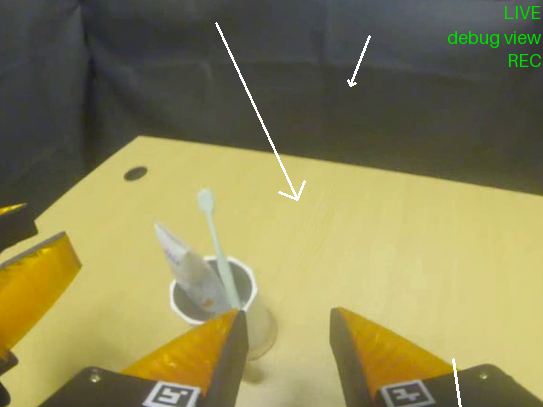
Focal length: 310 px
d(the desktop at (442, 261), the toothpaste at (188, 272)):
31 cm
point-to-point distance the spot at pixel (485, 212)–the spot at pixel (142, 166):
68 cm
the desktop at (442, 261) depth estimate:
34 cm
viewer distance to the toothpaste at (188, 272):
23 cm
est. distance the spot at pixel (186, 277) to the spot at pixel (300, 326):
16 cm
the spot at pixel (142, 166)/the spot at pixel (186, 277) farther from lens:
the spot at pixel (142, 166)
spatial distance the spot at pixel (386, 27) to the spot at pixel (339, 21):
8 cm
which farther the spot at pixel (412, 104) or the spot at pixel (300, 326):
the spot at pixel (412, 104)
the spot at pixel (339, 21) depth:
41 cm
